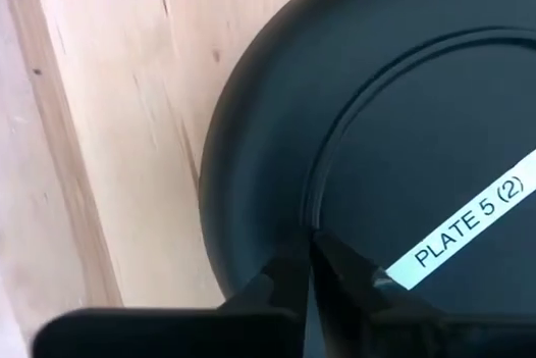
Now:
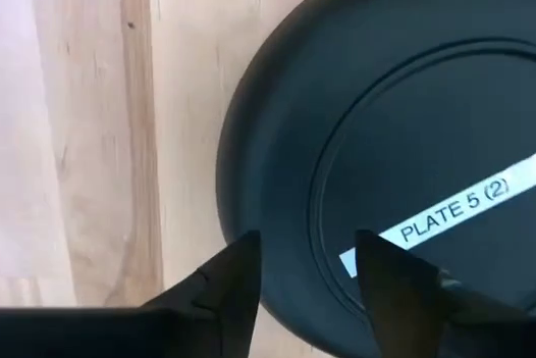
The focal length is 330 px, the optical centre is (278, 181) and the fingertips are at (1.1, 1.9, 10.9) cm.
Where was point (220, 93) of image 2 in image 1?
[149, 124]
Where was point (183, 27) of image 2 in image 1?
[92, 57]
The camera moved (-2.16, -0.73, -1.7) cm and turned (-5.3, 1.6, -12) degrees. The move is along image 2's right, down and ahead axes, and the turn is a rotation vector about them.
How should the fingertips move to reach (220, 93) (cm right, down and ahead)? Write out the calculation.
Match in image 1: (149, 124)
Lens distortion: small
With the camera's turn undone = (149, 124) rotated by (5.3, -1.6, 12) degrees = (154, 64)
Parallax in x = 154 − 220 = -66 px
Pixels from centre = 154 − 278 = -124 px
Depth = (focal length × move right − pixels from centre × move ahead) / parallax = (330 × (-2.16) − (-124) × (-1.7)) / (-66) = (-712.8 − 210.8) / (-66) = -923.6 / (-66) = 14.0 cm
Right of the camera = (x − centre x) × depth / focal length = (220 − 278) × 14.0 / 330 = -2.5 cm
Down from the camera = (y − centre y) × depth / focal length = (93 − 181) × 14.0 / 330 = -3.7 cm
From the fingertips = (right, down, depth) − fingertips = (-2.5, -3.7, 14.0) − (1.1, 1.9, 10.9) = (-3.6, -5.6, 3.1) cm
Would the fingertips close on that exact spot? no
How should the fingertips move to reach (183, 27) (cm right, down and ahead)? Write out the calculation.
Match in image 1: (92, 57)
Lens distortion: small
With the camera's turn undone = (92, 57) rotated by (5.3, -1.6, 12) degrees = (106, -21)
Parallax in x = 106 − 183 = -77 px
Pixels from centre = 106 − 278 = -172 px
Depth = (focal length × move right − pixels from centre × move ahead) / parallax = (330 × (-2.16) − (-172) × (-1.7)) / (-77) = (-712.8 − 292.4) / (-77) = -1005.2 / (-77) = 13.1 cm
Right of the camera = (x − centre x) × depth / focal length = (183 − 278) × 13.1 / 330 = -3.8 cm
Down from the camera = (y − centre y) × depth / focal length = (27 − 181) × 13.1 / 330 = -6.1 cm
From the fingertips = (right, down, depth) − fingertips = (-3.8, -6.1, 13.1) − (1.1, 1.9, 10.9) = (-4.9, -8.0, 2.2) cm
Would the fingertips close on that exact spot? no
